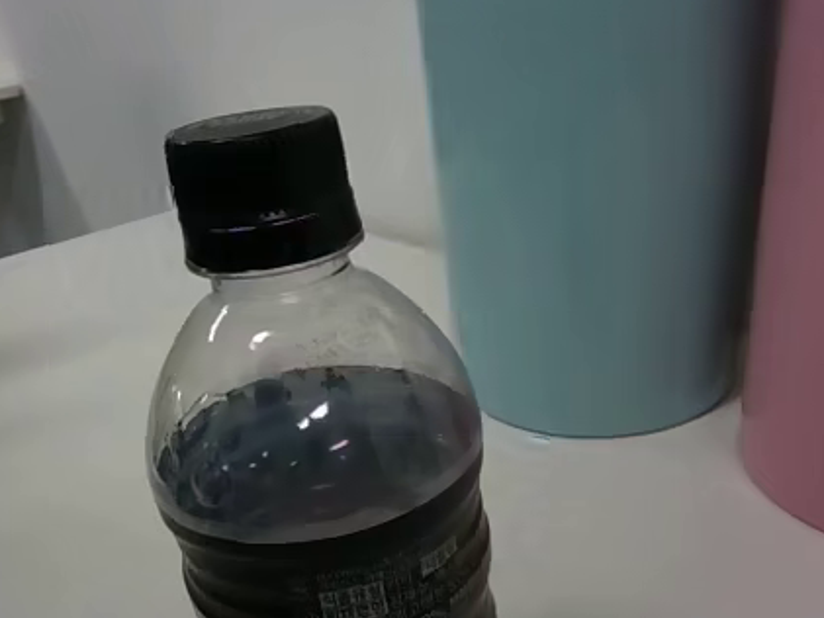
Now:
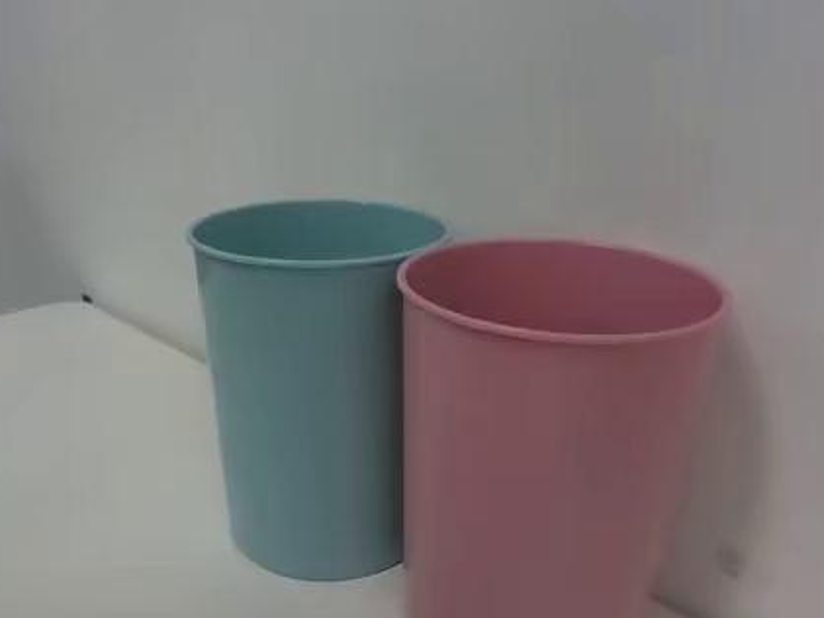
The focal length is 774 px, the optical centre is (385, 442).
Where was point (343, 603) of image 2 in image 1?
[651, 460]
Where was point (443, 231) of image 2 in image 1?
out of view
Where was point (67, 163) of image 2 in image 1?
[200, 32]
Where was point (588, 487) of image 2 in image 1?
out of view
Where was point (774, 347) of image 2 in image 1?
out of view
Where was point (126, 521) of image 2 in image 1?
hidden
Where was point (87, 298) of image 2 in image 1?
hidden
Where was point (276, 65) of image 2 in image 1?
out of view
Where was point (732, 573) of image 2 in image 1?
out of view
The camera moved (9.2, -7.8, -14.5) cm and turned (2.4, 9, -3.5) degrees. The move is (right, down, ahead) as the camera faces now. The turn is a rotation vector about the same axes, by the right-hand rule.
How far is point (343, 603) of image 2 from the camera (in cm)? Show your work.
In image 1: (651, 460)
Lens distortion: small
Corrected for the turn = (651, 460) rotated by (-2.4, -9, 3.5) degrees = (519, 503)
Parallax in x = 519 - 343 = 176 px
Pixels from centre = 519 - 385 = 134 px
Depth = (focal length × move right - pixels from centre × move ahead) / parallax = (774 × 9.2 - 134 × (-14.5)) / 176 = (7120.8 - (-1943)) / 176 = 9063.8 / 176 = 51.5 cm
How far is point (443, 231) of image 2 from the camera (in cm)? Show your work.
In image 1: out of view, so can't triangulate
Depth by eye ≈ 50.5 cm
